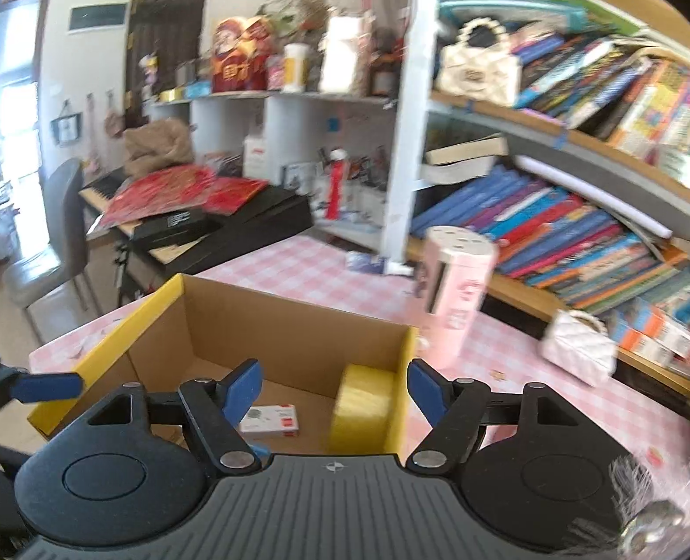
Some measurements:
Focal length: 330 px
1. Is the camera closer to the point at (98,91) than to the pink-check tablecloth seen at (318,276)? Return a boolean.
false
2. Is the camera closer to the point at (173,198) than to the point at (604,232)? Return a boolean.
false
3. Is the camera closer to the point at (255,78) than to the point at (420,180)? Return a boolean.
false
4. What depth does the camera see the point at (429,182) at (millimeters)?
567
